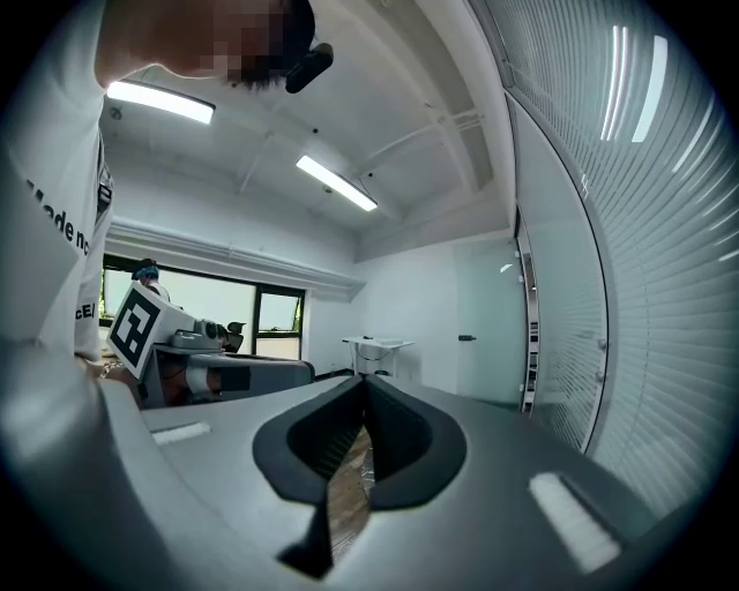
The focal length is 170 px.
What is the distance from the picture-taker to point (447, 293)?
8.137 feet

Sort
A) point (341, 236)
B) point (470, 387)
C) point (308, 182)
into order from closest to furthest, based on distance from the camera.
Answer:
point (470, 387) < point (308, 182) < point (341, 236)

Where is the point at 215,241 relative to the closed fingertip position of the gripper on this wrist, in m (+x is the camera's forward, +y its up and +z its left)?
(1.554, 0.634, 1.806)

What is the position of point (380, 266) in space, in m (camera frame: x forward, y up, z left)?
(3.460, 0.489, -0.257)

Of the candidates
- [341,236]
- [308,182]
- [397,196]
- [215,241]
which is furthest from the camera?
[341,236]

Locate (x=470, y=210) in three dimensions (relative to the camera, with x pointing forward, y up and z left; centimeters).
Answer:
(241.8, 127.5, -164.1)

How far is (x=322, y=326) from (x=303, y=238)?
1.732m

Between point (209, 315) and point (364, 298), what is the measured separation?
2807 millimetres

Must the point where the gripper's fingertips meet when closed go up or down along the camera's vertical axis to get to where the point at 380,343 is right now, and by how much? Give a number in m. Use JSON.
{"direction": "down", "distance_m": 0.693}

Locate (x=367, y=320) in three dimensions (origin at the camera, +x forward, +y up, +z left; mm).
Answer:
(3475, -599, -3)

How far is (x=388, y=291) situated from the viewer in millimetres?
3232

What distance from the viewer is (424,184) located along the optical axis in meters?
2.572

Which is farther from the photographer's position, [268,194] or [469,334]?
[268,194]

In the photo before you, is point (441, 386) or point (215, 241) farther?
point (441, 386)

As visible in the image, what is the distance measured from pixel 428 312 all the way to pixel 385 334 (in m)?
0.941

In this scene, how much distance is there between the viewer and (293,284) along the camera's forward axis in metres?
3.044

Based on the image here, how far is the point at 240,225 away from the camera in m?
2.238

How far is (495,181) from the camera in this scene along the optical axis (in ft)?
7.101

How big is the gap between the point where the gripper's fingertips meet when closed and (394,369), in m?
2.572

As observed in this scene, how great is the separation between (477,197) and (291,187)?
303.5 centimetres

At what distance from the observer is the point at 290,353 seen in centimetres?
309.9

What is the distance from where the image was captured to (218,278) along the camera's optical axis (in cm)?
227.7

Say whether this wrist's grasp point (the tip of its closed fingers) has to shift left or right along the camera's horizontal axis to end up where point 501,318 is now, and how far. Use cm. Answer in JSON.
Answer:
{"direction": "right", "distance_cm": 171.4}

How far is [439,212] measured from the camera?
275.8 centimetres

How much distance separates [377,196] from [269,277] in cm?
224.4

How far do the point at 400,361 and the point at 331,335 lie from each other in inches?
58.32

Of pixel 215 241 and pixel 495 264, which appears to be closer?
pixel 215 241
